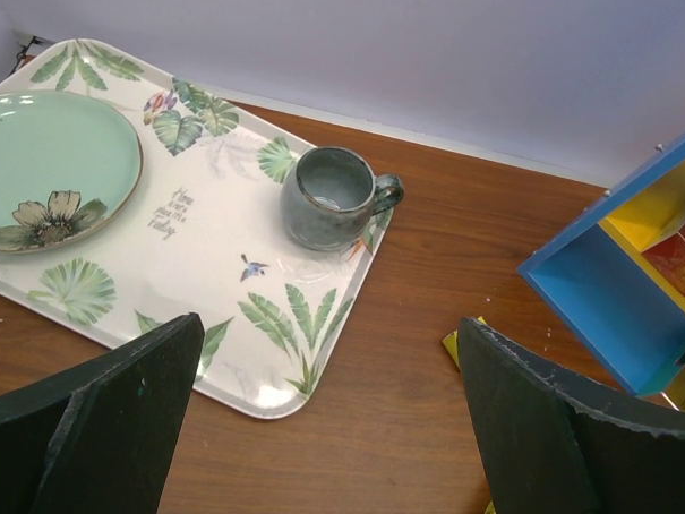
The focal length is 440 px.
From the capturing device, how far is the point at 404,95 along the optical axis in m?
0.57

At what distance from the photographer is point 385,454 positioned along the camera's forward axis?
413 mm

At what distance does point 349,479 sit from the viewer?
396mm

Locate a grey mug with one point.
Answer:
(332, 197)

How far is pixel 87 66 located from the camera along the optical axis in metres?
0.54

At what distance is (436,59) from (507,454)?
1.678ft

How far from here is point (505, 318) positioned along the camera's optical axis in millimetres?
509

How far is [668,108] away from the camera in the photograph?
547 mm

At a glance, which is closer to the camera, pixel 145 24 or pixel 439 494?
pixel 439 494

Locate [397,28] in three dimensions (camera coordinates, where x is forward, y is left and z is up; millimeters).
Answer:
(494, -63, 258)

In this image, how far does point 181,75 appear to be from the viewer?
583mm

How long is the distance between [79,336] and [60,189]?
15.2cm

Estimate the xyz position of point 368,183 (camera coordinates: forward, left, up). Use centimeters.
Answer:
(44.4, -2.6, 7.3)

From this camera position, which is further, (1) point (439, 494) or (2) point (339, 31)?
(2) point (339, 31)

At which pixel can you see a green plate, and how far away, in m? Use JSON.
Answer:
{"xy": [51, 166], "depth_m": 0.452}

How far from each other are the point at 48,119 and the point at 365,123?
37.2 cm

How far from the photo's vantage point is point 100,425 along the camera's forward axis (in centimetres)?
8.8

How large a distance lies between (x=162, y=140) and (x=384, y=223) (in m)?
0.27

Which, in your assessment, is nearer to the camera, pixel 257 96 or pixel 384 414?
pixel 384 414
